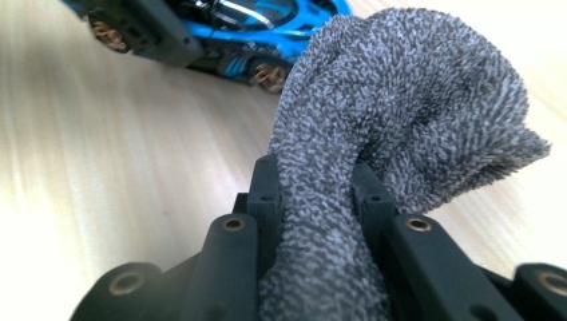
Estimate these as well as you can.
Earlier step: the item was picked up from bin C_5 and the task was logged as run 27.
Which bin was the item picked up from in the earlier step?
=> Bin C_5
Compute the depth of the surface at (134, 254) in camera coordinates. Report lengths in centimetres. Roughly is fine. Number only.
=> 14
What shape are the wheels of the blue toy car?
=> Round
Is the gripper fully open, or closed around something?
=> Closed around something
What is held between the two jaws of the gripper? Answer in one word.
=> Cloth
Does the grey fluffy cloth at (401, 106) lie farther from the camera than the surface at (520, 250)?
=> no
